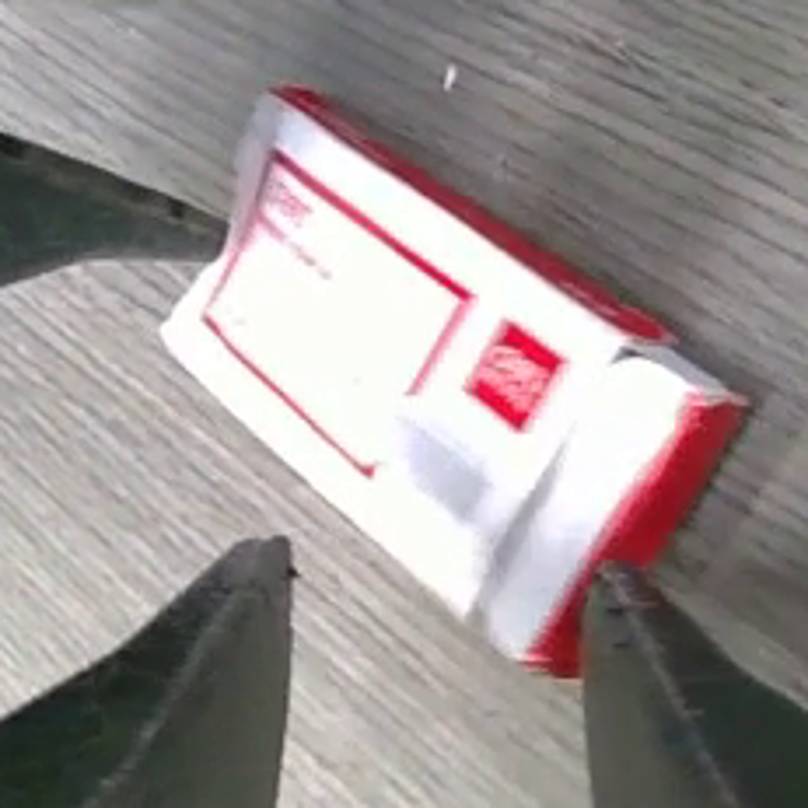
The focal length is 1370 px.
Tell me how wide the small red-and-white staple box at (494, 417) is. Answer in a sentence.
The real width of the small red-and-white staple box at (494, 417) is roughly 4.0 cm.
